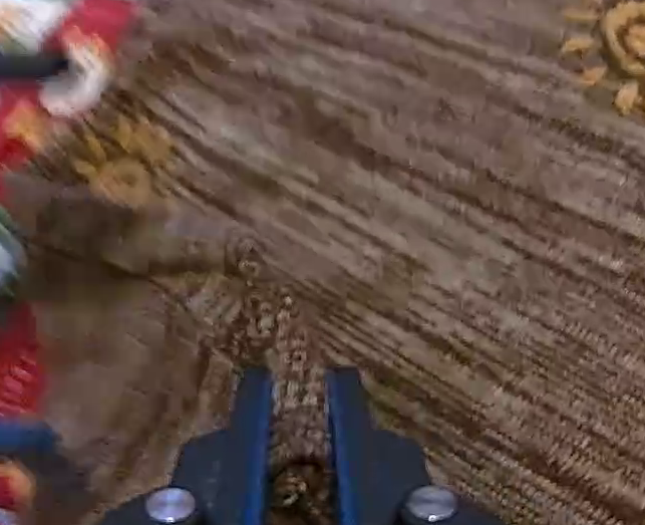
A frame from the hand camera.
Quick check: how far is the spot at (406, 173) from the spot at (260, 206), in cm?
3.8 cm.
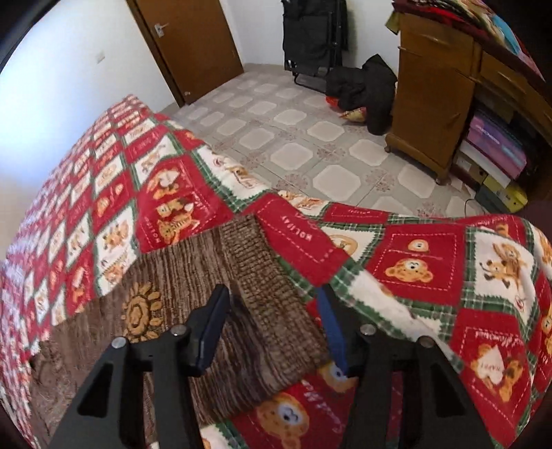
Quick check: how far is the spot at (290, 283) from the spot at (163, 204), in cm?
17.9 cm.
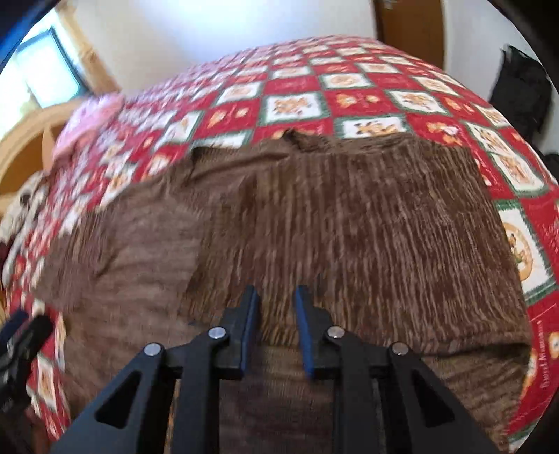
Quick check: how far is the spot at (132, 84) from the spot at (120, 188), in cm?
220.4 cm.
